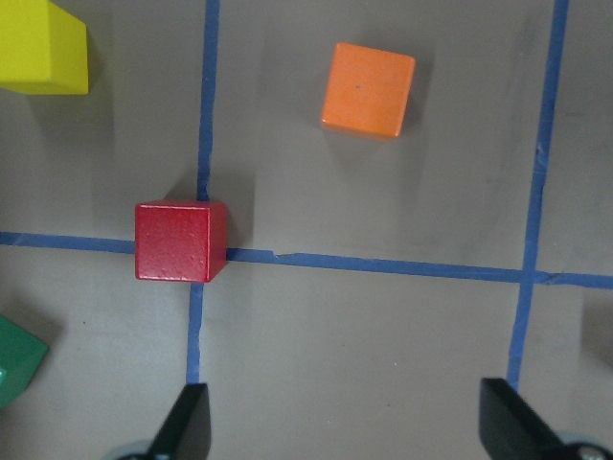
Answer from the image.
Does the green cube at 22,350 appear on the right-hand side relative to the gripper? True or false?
false
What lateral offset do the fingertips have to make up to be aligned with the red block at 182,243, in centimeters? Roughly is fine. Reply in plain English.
Laterally, the red block at 182,243 lies away from the gripper tips by 9 centimeters to the left.
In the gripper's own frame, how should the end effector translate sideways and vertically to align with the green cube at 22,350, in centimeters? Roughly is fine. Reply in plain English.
The sideways and vertical offset from the gripper's axis to the green cube at 22,350 is 22 centimeters to the left and 5 centimeters down.
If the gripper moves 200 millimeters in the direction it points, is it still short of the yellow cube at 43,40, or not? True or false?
false
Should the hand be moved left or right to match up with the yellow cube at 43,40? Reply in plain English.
Measured against the claw, the yellow cube at 43,40 lies left.
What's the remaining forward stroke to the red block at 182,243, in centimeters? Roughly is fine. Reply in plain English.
The forward offset of the red block at 182,243 from the gripper's fingertips along the tool axis is 13 centimeters.
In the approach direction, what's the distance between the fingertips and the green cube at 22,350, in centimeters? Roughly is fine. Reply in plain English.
To be level with the green cube at 22,350, the gripper must still advance 16 centimeters.
